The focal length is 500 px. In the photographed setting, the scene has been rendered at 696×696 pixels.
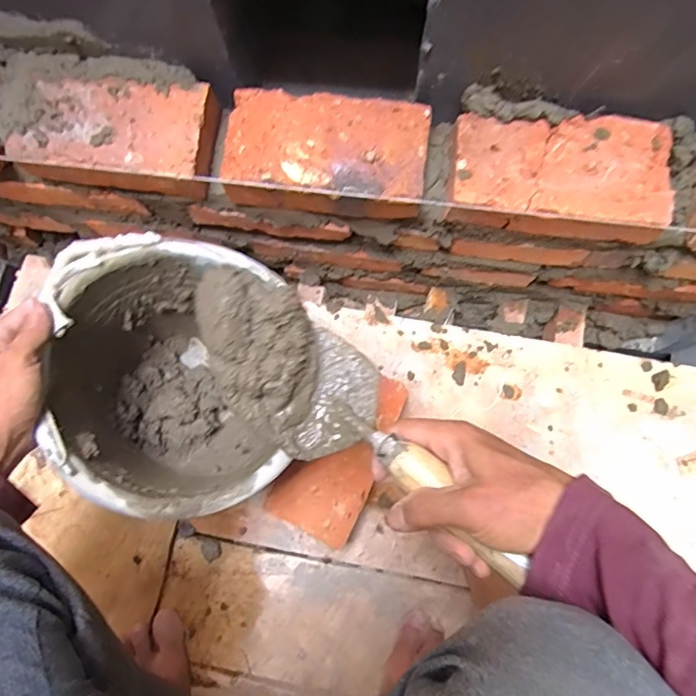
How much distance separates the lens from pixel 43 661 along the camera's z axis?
0.908 feet

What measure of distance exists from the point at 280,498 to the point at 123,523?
198 millimetres

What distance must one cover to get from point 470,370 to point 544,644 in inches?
16.87

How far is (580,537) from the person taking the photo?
27.4 centimetres

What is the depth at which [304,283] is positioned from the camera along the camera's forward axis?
0.671 meters

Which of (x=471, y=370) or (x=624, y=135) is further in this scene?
(x=471, y=370)

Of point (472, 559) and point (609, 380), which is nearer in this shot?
point (472, 559)

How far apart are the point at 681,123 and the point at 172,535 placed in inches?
26.70

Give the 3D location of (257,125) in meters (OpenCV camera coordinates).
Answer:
(-0.086, -0.210, 0.473)

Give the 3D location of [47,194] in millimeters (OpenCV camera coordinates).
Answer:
(-334, -171, 558)

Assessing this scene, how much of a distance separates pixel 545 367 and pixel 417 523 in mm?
379

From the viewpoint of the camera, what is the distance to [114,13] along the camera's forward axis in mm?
432

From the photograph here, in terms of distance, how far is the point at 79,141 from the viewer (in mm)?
475

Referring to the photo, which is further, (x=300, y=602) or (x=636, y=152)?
(x=300, y=602)

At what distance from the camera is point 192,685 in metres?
0.551

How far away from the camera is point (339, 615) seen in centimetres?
56.5

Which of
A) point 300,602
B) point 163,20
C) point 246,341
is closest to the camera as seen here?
point 246,341

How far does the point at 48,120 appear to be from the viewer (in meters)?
0.477

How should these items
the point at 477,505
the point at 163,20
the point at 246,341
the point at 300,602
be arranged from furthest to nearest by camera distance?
the point at 300,602, the point at 163,20, the point at 246,341, the point at 477,505

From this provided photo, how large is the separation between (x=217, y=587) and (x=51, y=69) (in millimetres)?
569

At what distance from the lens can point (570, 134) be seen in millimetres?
462

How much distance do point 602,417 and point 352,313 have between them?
1.088 feet

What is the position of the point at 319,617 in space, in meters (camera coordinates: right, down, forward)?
(-0.032, 0.304, 0.565)
